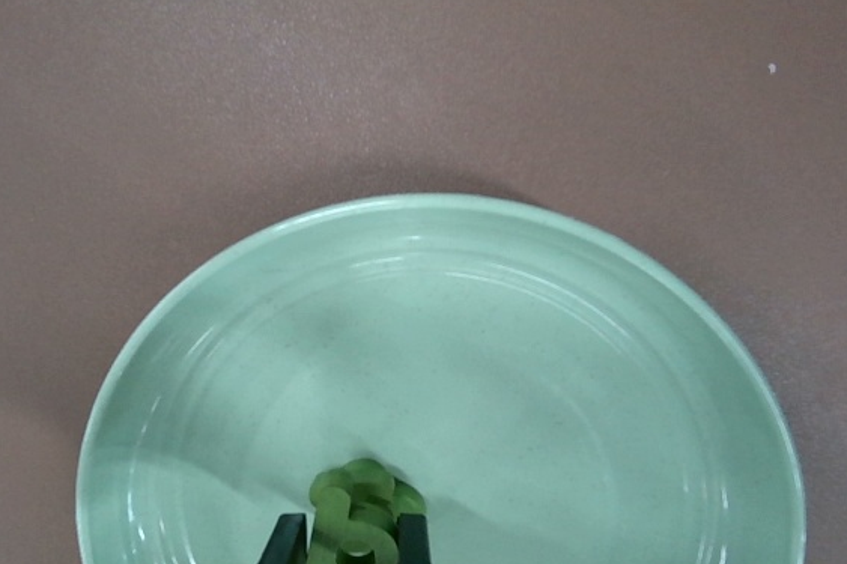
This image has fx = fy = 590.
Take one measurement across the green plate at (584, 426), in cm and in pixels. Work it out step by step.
Actual size ≈ 17.9 cm
Opposite edges: (112, 368), (801, 483)
Size in pixels = √((801 − 112)² + (483 − 368)²) = 699 px
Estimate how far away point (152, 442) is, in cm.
17.4
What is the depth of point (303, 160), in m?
0.163
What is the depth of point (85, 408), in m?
0.187
